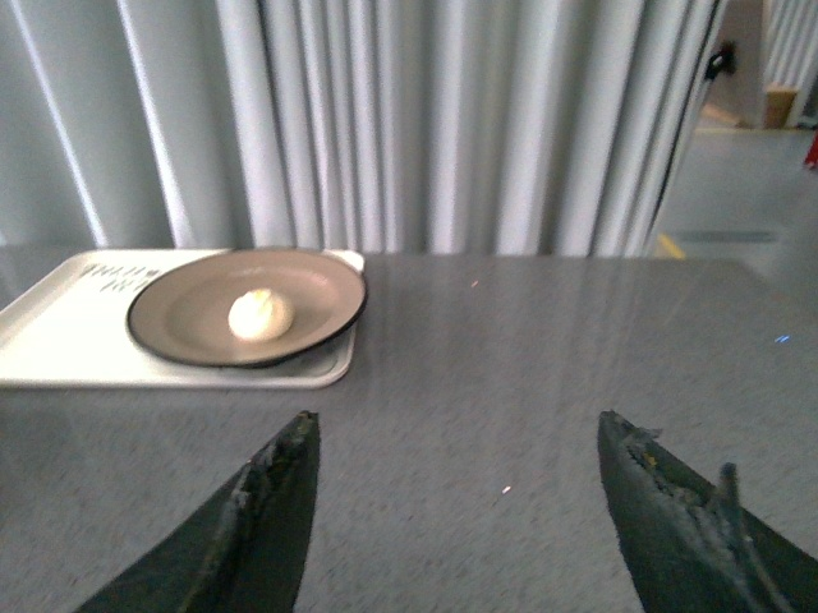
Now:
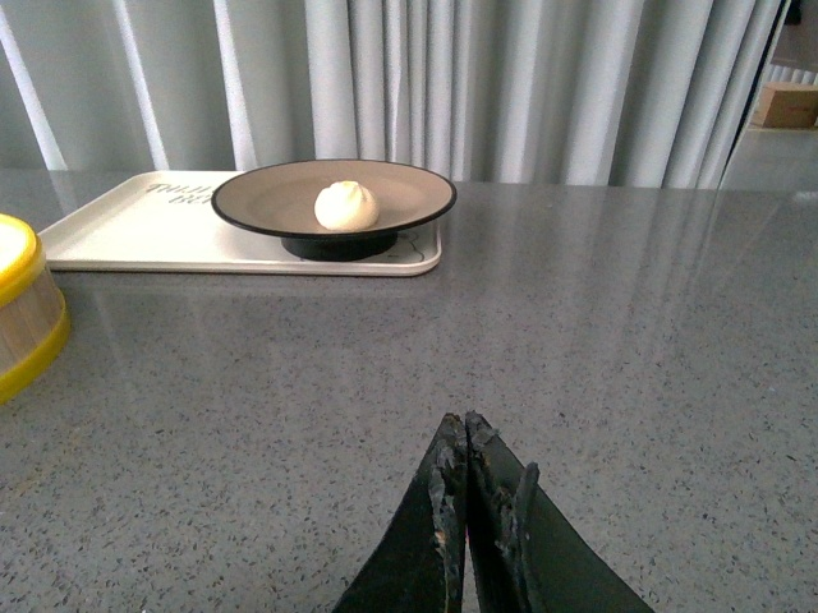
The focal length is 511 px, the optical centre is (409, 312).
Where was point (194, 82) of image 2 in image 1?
[129, 161]
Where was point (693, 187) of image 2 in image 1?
[618, 254]
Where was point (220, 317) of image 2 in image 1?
[128, 445]
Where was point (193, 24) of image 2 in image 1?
[124, 108]
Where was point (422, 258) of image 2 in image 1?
[333, 365]
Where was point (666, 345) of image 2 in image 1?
[545, 470]
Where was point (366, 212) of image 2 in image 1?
[277, 322]
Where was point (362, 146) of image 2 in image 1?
[295, 221]
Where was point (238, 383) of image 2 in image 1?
[131, 532]
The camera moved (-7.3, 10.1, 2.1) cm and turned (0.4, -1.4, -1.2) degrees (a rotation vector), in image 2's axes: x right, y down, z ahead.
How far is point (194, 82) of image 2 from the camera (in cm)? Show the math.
In image 1: (129, 161)
Lens distortion: small
With the camera's turn undone = (129, 161) rotated by (-0.4, 1.4, 1.2) degrees = (149, 161)
Disparity in y = 161 - 82 = 79 px
Pixels from centre = 161 - 312 = -151 px
Depth = (focal length * move down - pixels from centre * move ahead) / disparity = (511 * 10.1 - (-151) * 2.1) / 79 = (5161.1 - (-317.1)) / 79 = 5478.2 / 79 = 69.3 cm
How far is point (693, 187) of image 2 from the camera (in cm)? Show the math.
In image 1: (618, 254)
Lens distortion: small
With the camera's turn undone = (618, 254) rotated by (-0.4, 1.4, 1.2) degrees = (634, 262)
Disparity in y = 262 - 187 = 75 px
Pixels from centre = 262 - 312 = -50 px
Depth = (focal length * move down - pixels from centre * move ahead) / disparity = (511 * 10.1 - (-50) * 2.1) / 75 = (5161.1 - (-105)) / 75 = 5266.1 / 75 = 70.2 cm
